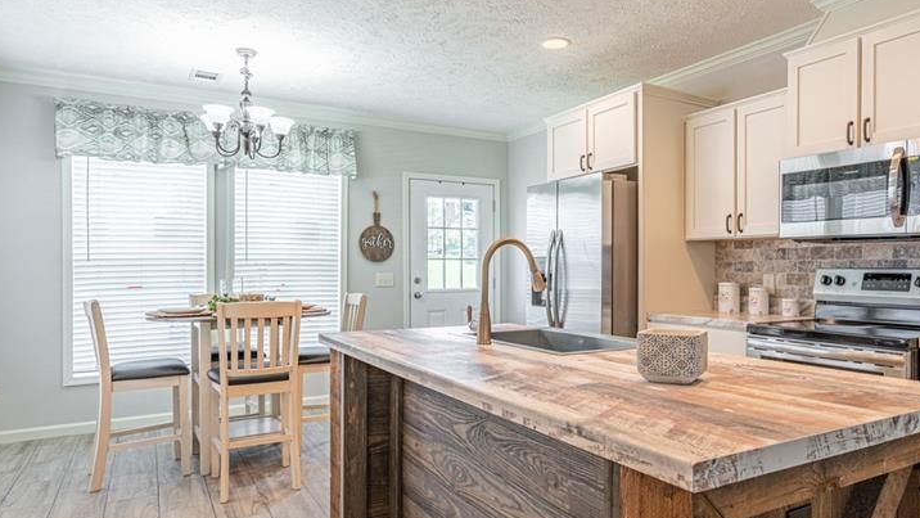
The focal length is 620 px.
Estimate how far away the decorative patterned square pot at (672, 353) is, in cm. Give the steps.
Opposite edges: (635, 356), (708, 356)
Actual size: about 16.3 cm
Apparent size = 708 - 635 = 73 px
Depth = focal length * actual size / apparent size = 620 * 16.3 / 73 = 138.4 cm
